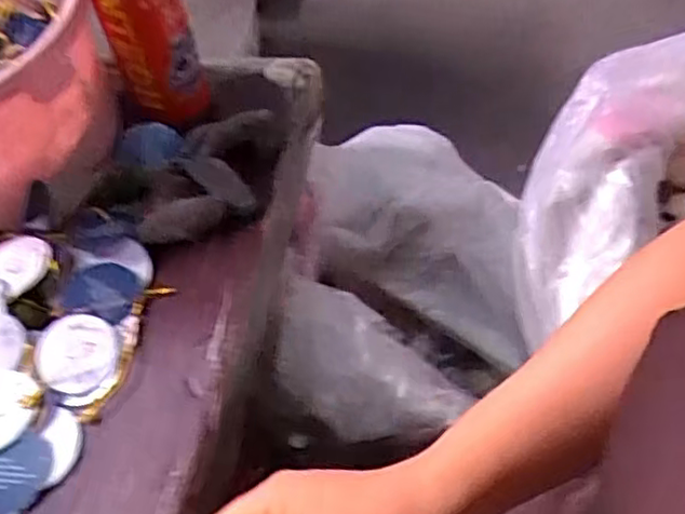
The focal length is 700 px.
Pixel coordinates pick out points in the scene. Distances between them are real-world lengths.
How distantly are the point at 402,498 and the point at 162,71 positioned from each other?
38.2 cm

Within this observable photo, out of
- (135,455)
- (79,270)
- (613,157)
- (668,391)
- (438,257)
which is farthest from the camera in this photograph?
(438,257)

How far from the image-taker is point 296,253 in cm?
64.0

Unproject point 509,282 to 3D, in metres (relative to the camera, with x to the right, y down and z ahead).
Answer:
(0.172, 0.025, 0.718)

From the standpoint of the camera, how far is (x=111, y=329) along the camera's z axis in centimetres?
47.7

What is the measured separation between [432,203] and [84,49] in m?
0.369

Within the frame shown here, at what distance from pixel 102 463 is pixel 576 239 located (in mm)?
436

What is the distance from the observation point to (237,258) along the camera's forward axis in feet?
1.669

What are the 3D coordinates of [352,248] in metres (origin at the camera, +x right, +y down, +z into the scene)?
(0.011, -0.009, 0.719)

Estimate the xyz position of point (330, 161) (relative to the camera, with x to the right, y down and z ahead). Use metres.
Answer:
(-0.013, -0.098, 0.707)

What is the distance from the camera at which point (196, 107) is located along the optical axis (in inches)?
23.24

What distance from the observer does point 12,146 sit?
1.654 ft

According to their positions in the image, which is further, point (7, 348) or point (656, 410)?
point (7, 348)

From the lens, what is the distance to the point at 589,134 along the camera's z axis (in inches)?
25.05

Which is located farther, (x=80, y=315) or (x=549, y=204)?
(x=549, y=204)

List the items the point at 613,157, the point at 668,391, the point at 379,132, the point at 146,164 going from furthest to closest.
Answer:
the point at 379,132 > the point at 613,157 > the point at 146,164 > the point at 668,391

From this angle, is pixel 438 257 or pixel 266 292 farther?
pixel 438 257

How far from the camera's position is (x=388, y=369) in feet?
1.795

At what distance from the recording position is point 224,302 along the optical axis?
0.490 metres

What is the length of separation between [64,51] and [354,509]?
0.355 meters

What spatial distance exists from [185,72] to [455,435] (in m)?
0.377

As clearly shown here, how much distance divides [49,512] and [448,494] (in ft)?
0.785

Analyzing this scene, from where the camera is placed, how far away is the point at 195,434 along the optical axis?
436 millimetres
